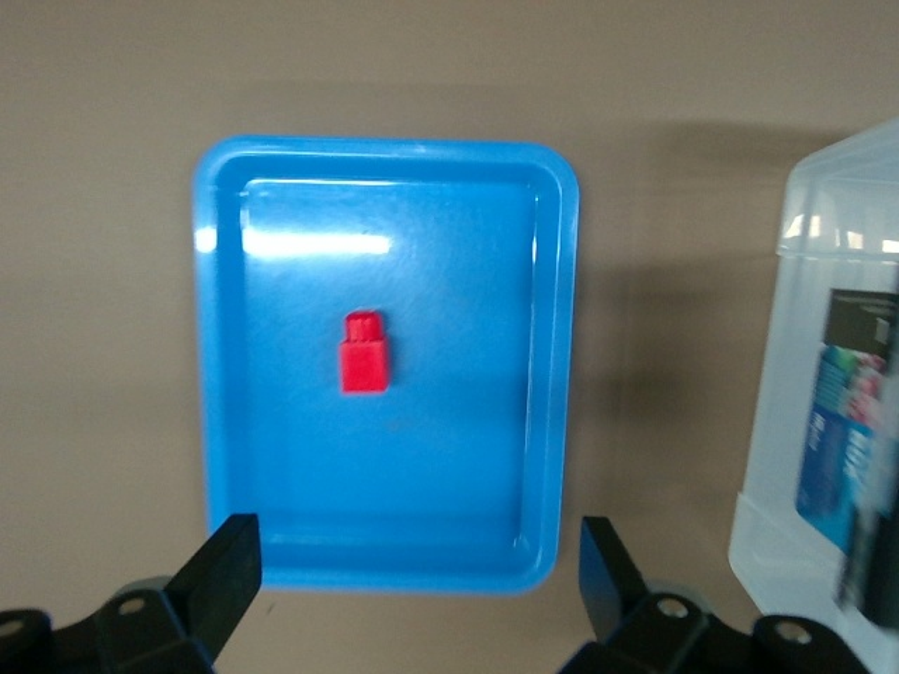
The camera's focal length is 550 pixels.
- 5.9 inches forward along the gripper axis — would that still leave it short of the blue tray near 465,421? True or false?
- True
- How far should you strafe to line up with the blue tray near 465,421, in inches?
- About 0.7 inches to the right.
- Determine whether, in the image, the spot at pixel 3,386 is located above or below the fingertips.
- The spot at pixel 3,386 appears above the fingertips in the image.
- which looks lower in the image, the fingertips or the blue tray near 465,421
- In the image, the fingertips appear lower than the blue tray near 465,421.
